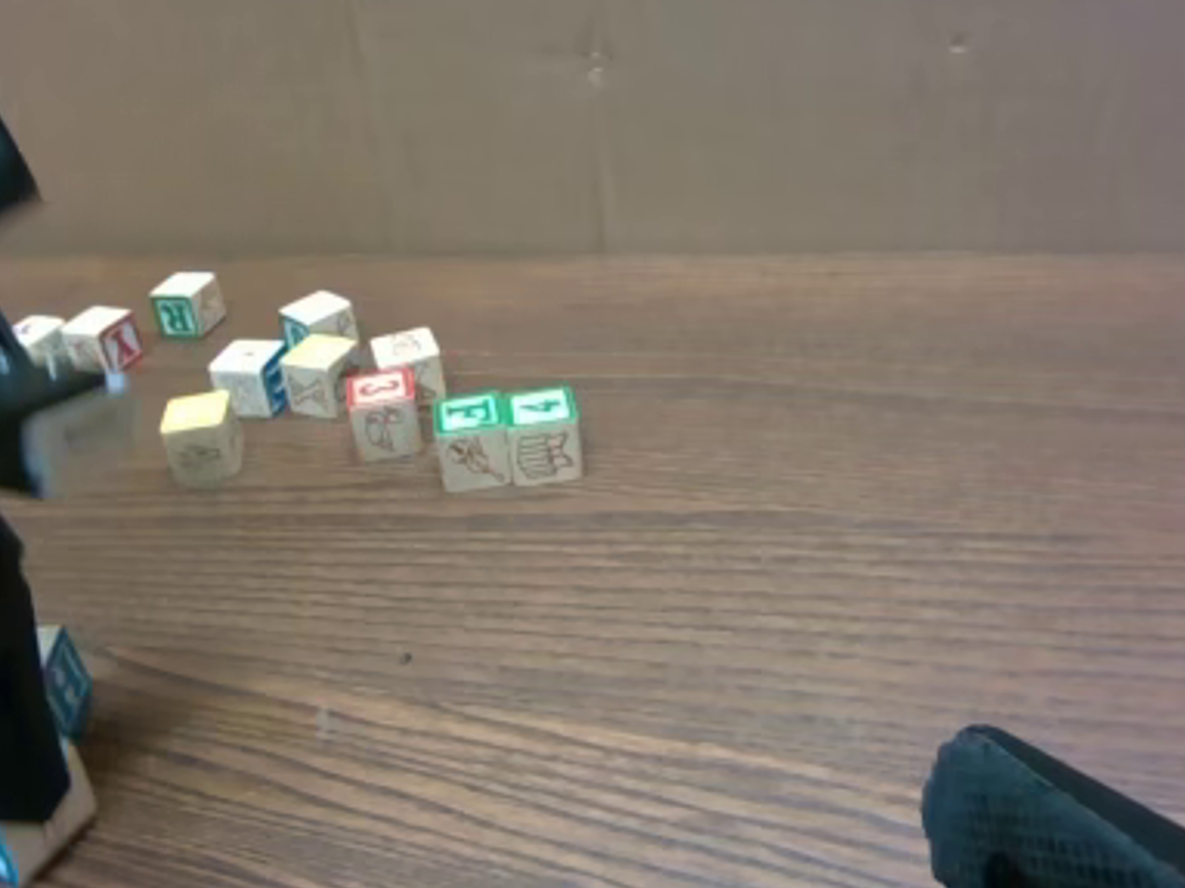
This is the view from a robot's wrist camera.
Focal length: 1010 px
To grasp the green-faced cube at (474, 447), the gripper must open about 31 millimeters.
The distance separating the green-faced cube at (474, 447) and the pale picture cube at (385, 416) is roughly 52 millimeters.
